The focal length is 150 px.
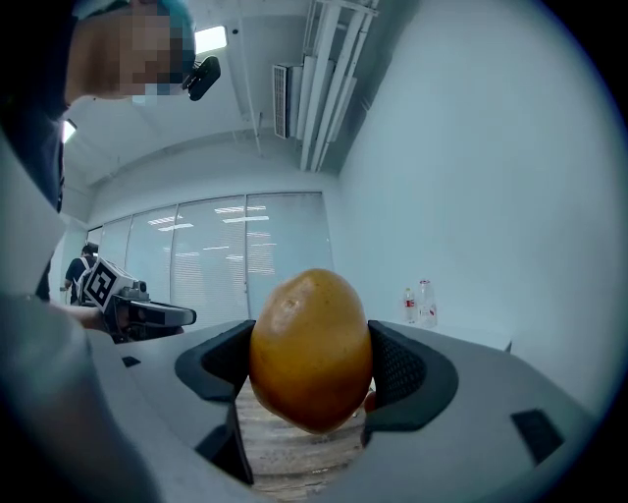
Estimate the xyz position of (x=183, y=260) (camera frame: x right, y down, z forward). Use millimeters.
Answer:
(-1773, 163, 1619)

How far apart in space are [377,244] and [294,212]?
1.19 m

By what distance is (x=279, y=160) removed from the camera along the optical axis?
2.17 metres

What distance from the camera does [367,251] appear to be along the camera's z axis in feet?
4.99

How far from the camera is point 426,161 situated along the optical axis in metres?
0.71

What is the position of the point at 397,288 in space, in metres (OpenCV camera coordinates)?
(0.667, 0.315, 1.070)

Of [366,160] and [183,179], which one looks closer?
[366,160]

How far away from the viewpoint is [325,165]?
2.29 meters

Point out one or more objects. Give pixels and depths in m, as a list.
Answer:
- orange-yellow fruit (311,352): 0.061 m

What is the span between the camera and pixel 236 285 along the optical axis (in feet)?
5.54

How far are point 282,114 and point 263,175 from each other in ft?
3.06

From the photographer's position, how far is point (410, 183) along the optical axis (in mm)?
871

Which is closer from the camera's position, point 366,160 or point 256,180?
point 366,160

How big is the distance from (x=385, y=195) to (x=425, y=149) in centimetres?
50.6

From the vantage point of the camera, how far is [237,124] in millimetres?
1732

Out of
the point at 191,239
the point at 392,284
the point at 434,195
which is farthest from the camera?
the point at 191,239

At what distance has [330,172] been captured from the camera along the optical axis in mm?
2266

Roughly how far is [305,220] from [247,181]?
42.25 inches
